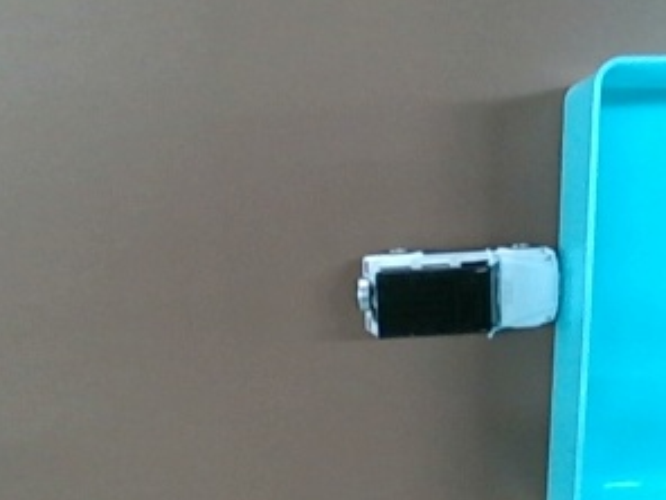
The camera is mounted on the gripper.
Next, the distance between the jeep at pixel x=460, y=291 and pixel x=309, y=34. Roughly 0.187 m.
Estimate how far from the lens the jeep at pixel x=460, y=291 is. Roughly 0.531 m.
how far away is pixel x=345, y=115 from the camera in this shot Roughly 0.563 m.
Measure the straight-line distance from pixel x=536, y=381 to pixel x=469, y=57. Roughly 0.220 m.
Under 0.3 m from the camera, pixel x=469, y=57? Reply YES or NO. NO.
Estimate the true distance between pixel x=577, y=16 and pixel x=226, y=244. Roughly 0.267 m.
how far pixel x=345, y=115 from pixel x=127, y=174 Roughly 0.146 m.
